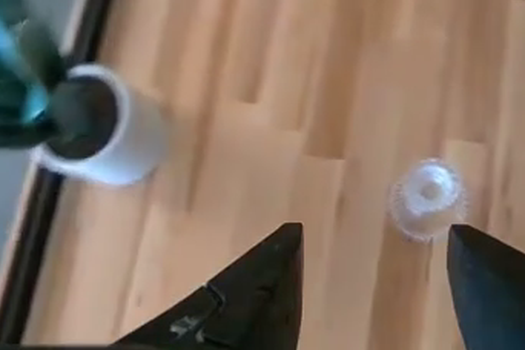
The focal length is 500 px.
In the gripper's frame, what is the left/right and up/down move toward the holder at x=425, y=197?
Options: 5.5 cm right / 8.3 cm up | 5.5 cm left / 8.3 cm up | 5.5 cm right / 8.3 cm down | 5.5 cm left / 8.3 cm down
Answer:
5.5 cm right / 8.3 cm down
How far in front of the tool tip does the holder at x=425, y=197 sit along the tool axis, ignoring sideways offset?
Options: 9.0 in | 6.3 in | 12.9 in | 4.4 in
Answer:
9.0 in
